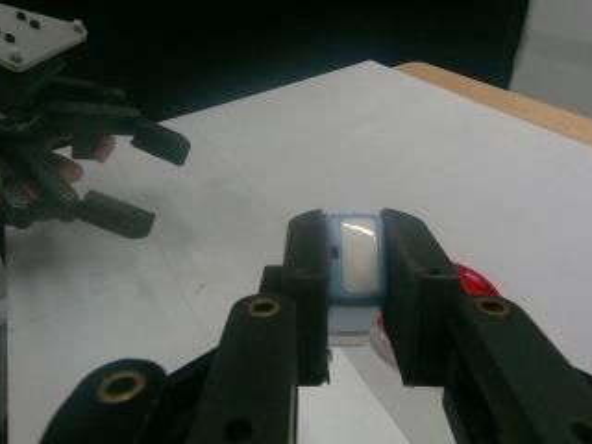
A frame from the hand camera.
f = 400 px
more remote of the spot at pixel x=572, y=100 and the spot at pixel x=530, y=291: the spot at pixel x=572, y=100
camera range to the spot at pixel x=28, y=169: 237 mm
distant one of the spot at pixel x=139, y=176, the spot at pixel x=528, y=34: the spot at pixel x=528, y=34
the spot at pixel x=197, y=200 z distance from camera: 363 mm
the spot at pixel x=419, y=235 camera depth: 87 mm
